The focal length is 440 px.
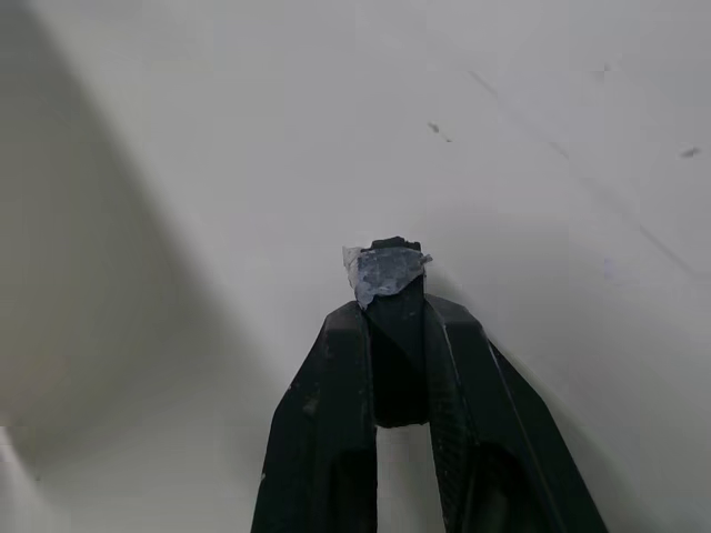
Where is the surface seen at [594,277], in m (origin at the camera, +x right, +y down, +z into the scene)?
(0.069, 0.003, 0.123)

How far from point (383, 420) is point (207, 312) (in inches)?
2.49

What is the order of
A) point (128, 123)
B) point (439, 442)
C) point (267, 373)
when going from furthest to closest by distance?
point (128, 123)
point (267, 373)
point (439, 442)

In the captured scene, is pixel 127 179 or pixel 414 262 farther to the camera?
pixel 127 179

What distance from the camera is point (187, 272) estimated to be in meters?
0.130

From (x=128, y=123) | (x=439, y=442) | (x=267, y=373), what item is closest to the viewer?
(x=439, y=442)

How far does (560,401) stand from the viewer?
10.9 centimetres

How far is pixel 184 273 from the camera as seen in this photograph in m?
0.130

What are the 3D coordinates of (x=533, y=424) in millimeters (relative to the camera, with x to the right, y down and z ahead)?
(26, 23, 63)

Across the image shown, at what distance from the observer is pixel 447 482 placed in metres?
0.070

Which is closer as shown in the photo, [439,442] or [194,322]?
[439,442]

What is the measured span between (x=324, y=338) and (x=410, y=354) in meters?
0.018

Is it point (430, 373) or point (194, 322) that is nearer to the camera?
point (430, 373)

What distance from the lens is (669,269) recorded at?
12.4 centimetres

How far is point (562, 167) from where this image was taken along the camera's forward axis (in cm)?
13.8

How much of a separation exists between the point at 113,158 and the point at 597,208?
0.518ft

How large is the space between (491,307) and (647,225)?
0.182 feet

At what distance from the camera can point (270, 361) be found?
115 millimetres

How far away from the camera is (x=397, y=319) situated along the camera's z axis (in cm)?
8.7

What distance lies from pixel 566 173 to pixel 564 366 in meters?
0.061

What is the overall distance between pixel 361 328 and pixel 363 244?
52 mm

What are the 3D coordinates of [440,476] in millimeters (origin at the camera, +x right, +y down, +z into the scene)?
(15, 36, 74)

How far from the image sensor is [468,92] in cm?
15.2
